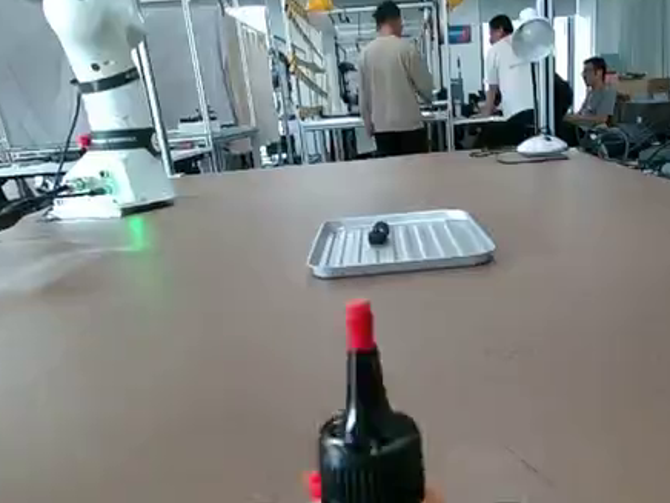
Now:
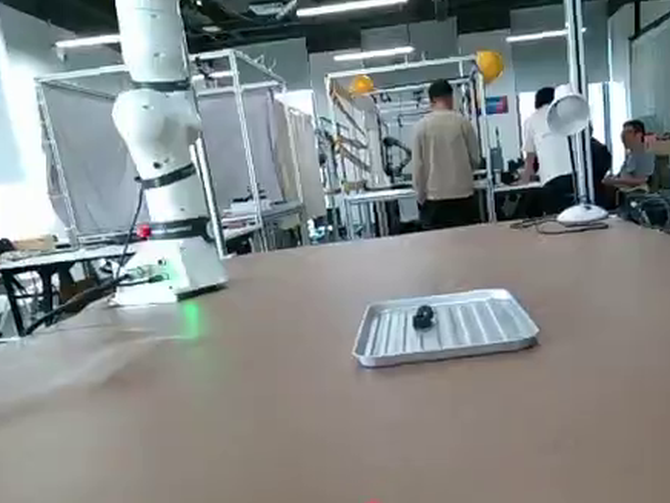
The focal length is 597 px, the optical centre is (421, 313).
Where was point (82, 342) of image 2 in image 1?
[15, 253]
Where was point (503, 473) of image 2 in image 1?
[456, 372]
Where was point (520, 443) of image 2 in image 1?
[473, 347]
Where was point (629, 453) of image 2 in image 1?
[578, 355]
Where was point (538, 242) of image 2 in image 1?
[497, 170]
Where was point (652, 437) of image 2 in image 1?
[601, 342]
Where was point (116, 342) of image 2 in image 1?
[53, 253]
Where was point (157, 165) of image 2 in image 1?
[95, 67]
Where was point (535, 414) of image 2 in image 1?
[489, 322]
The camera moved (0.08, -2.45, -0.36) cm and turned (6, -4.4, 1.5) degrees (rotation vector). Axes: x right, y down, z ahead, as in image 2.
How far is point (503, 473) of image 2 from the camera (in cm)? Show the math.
Match in image 1: (456, 372)
Lens distortion: small
With the camera's turn undone = (456, 372) rotated by (-6, 4.4, -1.5) degrees = (506, 435)
Disparity in y = 435 - 473 = -38 px
Pixels from centre = 435 - 313 = 122 px
Depth = (focal length * move down - pixels from centre * move ahead) / disparity = (597 * (-2.45) - 122 * (-0.36)) / (-38) = (-1462.65 - (-43.92)) / (-38) = -1418.73 / (-38) = 37.3 cm
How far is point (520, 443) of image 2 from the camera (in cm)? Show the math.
Match in image 1: (473, 347)
Lens distortion: small
With the camera's turn undone = (473, 347) rotated by (-6, 4.4, -1.5) degrees = (522, 409)
Disparity in y = 409 - 443 = -34 px
Pixels from centre = 409 - 313 = 96 px
Depth = (focal length * move down - pixels from centre * move ahead) / disparity = (597 * (-2.45) - 96 * (-0.36)) / (-34) = (-1462.65 - (-34.56)) / (-34) = -1428.09 / (-34) = 42.0 cm
